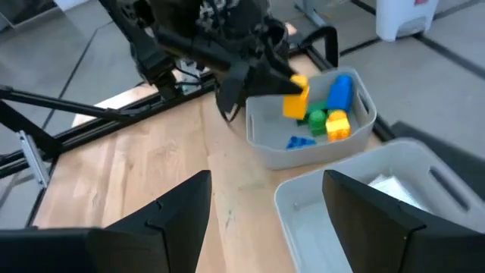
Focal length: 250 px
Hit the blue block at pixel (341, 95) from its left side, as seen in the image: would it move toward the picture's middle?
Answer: no
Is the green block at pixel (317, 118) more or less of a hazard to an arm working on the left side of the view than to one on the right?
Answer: less
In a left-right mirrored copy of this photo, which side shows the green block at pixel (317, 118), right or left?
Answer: left
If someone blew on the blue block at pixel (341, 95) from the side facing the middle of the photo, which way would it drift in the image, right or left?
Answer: right
